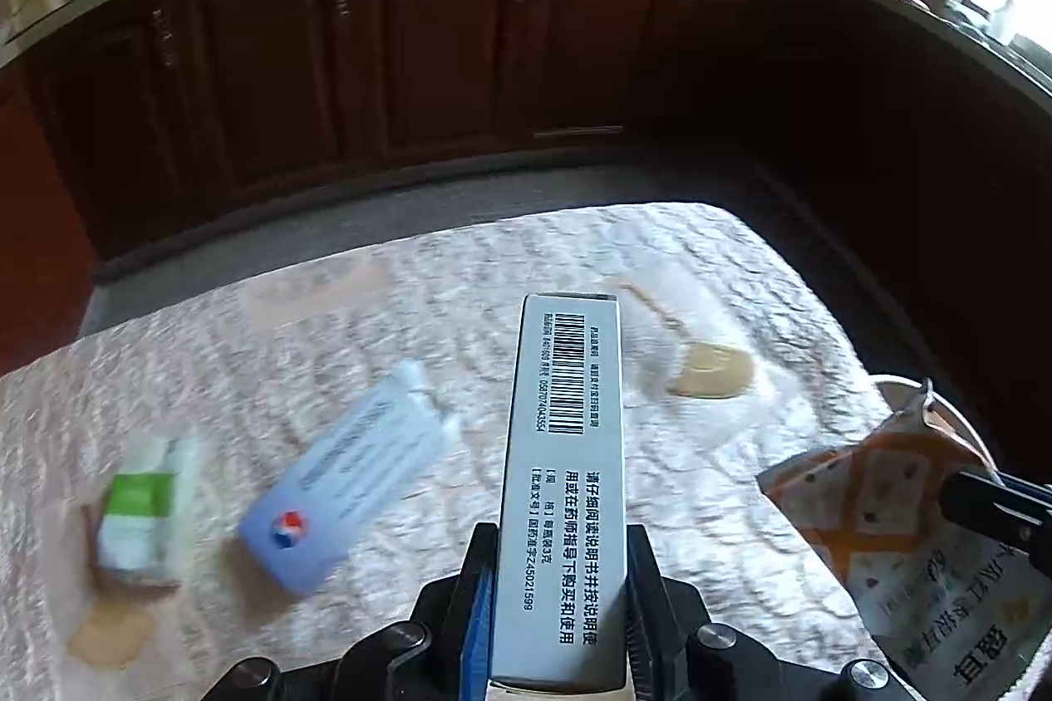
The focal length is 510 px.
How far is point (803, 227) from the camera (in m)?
1.376
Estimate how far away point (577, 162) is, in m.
1.373
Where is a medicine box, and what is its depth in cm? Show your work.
Position in the image: (566, 476)
Edges: (502, 492), (625, 496)
Apparent span = √((625 - 502)² + (496 - 492)²) = 123 px
Actual span ≈ 2.7 cm
Distance from the camera = focal length · actual span / apparent span = 510 · 2.7 / 123 = 11.2 cm
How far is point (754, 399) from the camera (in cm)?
29.5
